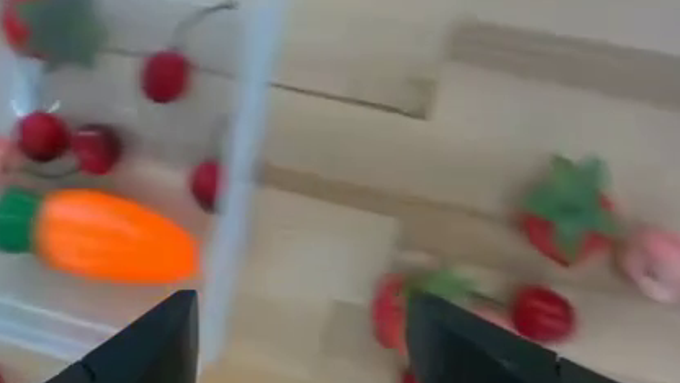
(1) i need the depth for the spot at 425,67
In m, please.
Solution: ~0.23 m
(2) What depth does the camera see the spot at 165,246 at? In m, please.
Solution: ~0.23 m
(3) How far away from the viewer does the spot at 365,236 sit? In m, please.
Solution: ~0.24 m
